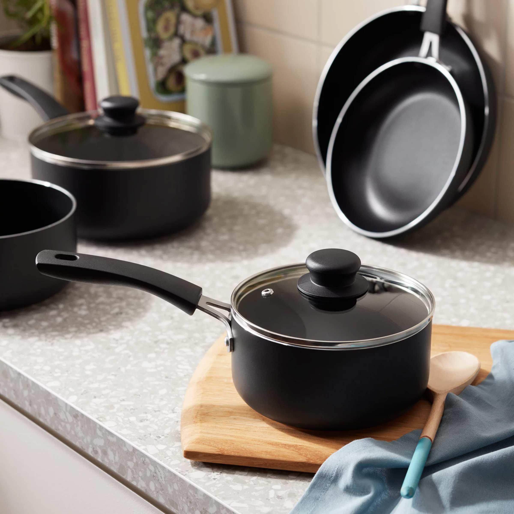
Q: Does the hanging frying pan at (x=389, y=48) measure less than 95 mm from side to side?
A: No
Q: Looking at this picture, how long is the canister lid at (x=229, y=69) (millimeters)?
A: 113
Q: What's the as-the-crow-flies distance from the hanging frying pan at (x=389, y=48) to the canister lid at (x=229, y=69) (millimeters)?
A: 222
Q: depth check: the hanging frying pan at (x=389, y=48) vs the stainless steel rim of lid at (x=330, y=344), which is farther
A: hanging frying pan
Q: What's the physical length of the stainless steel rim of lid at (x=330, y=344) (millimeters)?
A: 165
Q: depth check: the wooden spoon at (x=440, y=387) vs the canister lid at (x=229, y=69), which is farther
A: canister lid
